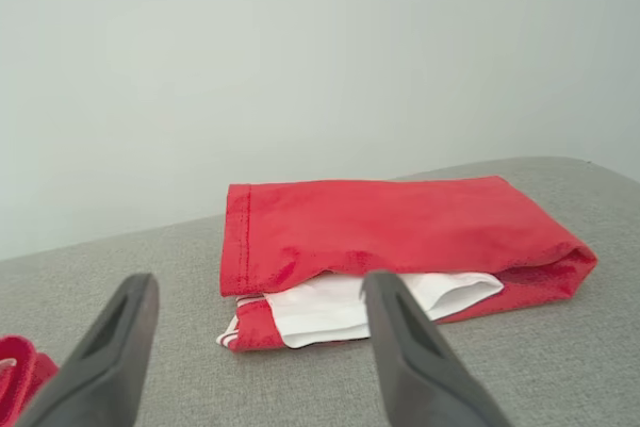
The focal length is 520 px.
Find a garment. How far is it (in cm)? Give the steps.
Position in the image: (462, 225)
Edge pixels: (221, 268), (592, 253)
Apparent span = √((592 − 221)² + (268 − 253)²) = 371 px
Real span ≈ 19.9 cm
Distance = focal length × real span ÷ apparent span = 520 × 19.9 ÷ 371 = 27.9 cm
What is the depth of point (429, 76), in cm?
53.2
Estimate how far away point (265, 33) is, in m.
0.51
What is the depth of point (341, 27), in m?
0.51
